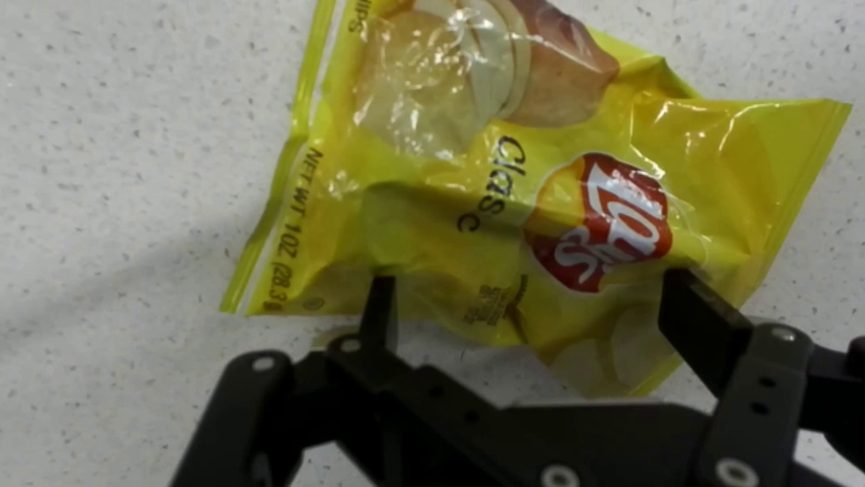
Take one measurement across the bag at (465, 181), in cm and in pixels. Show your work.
Real size ≈ 15.4 cm
Edges: (291, 126), (764, 277)
Size in pixels = √((764 − 291)² + (277 − 126)²) = 497 px
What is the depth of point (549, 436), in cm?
8.8
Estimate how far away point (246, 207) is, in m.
0.167
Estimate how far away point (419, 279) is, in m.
0.148
